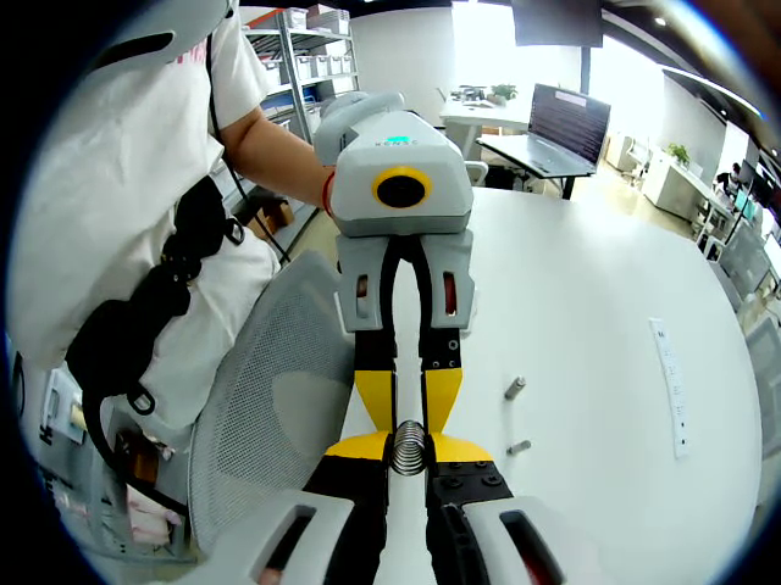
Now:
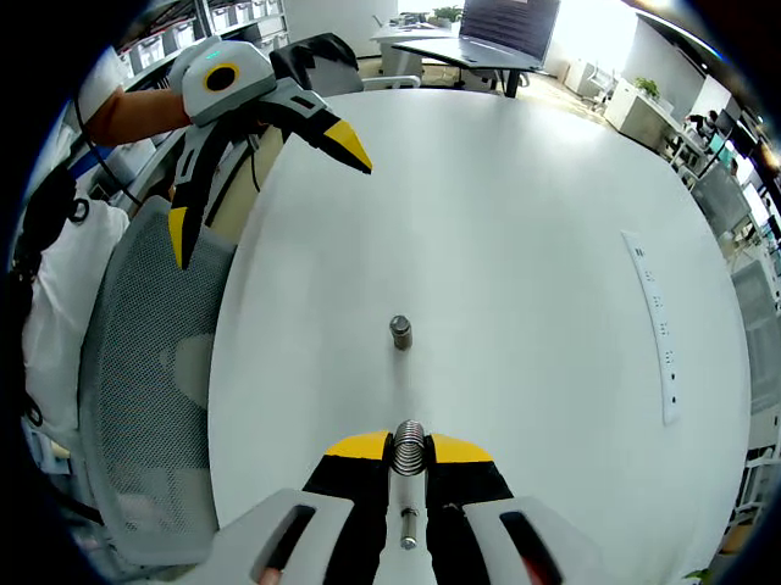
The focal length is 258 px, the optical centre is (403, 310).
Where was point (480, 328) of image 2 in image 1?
[552, 383]
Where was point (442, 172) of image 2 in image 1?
[524, 272]
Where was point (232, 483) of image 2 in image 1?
hidden
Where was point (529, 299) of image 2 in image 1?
[581, 365]
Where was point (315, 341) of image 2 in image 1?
hidden
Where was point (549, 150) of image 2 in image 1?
[596, 249]
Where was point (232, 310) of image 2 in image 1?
hidden
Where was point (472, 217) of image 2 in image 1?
[546, 309]
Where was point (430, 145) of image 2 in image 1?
[513, 247]
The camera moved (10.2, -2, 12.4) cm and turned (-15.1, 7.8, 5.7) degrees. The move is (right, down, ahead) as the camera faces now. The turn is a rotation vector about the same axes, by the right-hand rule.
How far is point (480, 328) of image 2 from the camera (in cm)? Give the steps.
In image 1: (552, 383)
Lens distortion: too large to triangulate
Depth: about 23.6 cm
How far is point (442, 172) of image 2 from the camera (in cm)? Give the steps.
In image 1: (524, 272)
Lens distortion: too large to triangulate
Depth: about 31.4 cm
